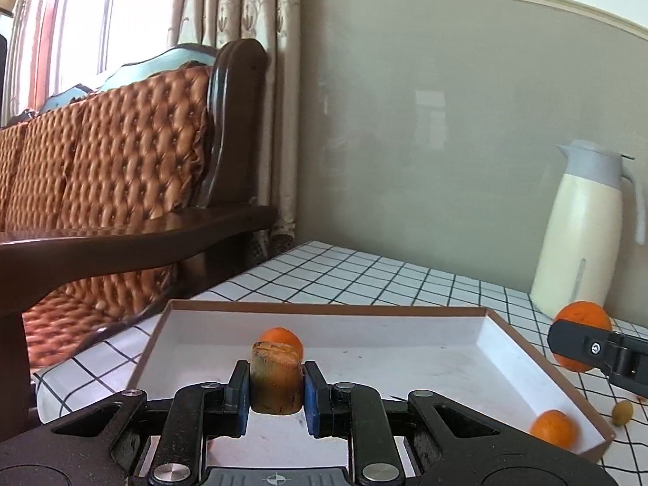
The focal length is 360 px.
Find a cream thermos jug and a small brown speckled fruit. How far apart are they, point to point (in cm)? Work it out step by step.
Cream thermos jug: pixel (566, 242), depth ≈ 37.8 cm
Small brown speckled fruit: pixel (275, 364), depth ≈ 12.9 cm
Difference in the image plane ≈ 42.3 cm
Depth difference = 37.8 - 12.9 = 24.9 cm
Straight-line distance = √(difference in the image plane² + depth difference²) = √(42.3² + 24.9²) = 49.1 cm
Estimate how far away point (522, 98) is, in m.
0.44
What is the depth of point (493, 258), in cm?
55.8
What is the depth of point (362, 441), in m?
0.07
